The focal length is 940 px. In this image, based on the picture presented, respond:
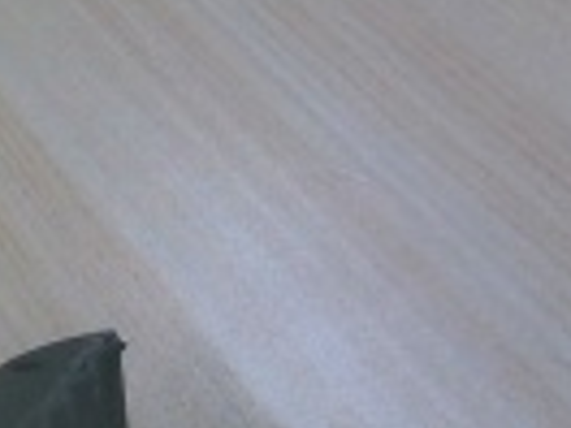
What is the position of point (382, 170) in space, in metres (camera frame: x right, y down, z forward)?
(0.014, -0.006, 0.131)

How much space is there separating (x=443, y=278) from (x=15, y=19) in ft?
0.263

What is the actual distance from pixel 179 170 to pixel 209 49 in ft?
0.076

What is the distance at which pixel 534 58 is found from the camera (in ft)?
0.463

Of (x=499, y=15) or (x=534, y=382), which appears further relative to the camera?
(x=499, y=15)

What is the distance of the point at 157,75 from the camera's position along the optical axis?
14.5 cm

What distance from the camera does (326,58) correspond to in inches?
5.69

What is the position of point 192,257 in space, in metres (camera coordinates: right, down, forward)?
(-0.012, 0.006, 0.126)

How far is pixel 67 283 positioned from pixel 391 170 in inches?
1.80

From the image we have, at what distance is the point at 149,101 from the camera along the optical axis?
0.468ft

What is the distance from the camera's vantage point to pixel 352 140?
135mm

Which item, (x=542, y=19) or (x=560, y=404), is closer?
(x=560, y=404)

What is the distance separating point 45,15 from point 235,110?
37mm

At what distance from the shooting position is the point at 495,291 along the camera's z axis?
4.65 inches

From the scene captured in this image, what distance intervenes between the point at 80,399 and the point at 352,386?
0.039 m

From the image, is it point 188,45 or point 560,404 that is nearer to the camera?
point 560,404

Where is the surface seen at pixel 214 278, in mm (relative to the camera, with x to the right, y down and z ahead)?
(-9, 9, 123)

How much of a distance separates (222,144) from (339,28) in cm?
2.8

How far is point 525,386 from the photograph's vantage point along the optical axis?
0.361ft

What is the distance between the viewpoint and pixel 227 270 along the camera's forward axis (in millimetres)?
124

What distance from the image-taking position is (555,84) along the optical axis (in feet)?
0.452
